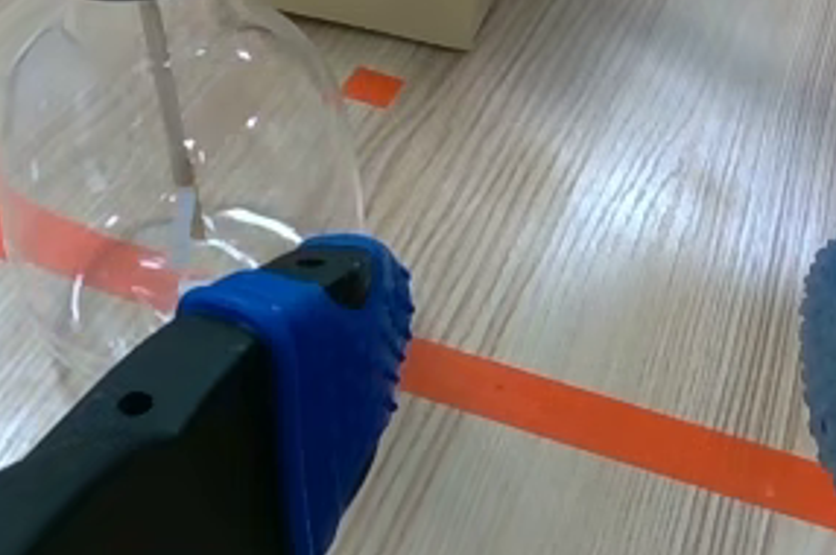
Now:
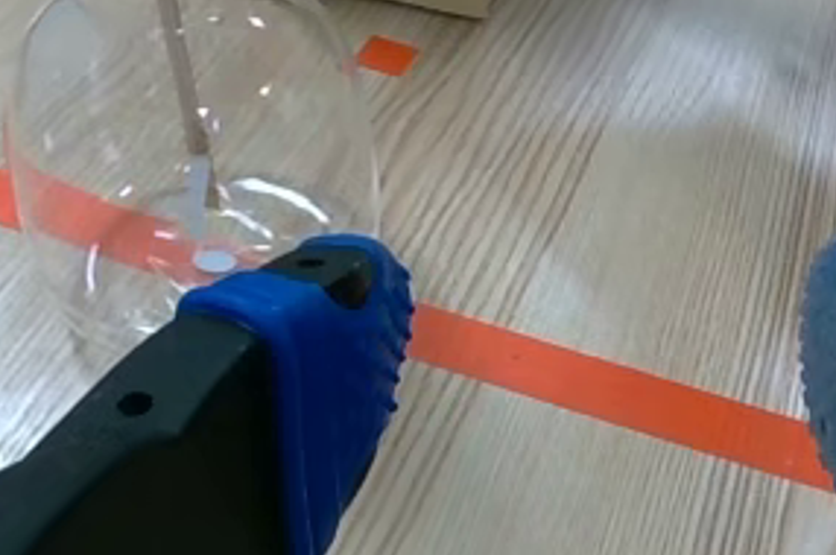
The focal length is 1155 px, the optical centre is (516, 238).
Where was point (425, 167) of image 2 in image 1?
[409, 198]
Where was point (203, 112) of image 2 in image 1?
[189, 143]
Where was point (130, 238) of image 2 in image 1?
[115, 267]
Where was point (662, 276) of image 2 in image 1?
[644, 306]
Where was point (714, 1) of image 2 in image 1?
[697, 34]
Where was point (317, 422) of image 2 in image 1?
on the gripper
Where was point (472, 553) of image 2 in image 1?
out of view
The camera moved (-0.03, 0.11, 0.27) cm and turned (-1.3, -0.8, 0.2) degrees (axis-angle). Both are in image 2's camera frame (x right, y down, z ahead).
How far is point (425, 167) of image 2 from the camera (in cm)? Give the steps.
In image 1: (409, 198)
Lens distortion: small
Corrected for the turn = (409, 198) rotated by (1.3, 0.8, -0.2) degrees = (425, 172)
Disparity in y = 172 - 167 = 5 px, too small to triangulate
Depth by eye: about 37.8 cm
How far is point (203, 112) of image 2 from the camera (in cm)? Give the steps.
In image 1: (189, 143)
Lens distortion: small
Corrected for the turn = (189, 143) rotated by (1.3, 0.8, -0.2) degrees = (205, 118)
Disparity in y = 118 - 112 = 6 px, too small to triangulate
Depth by eye: about 27.4 cm
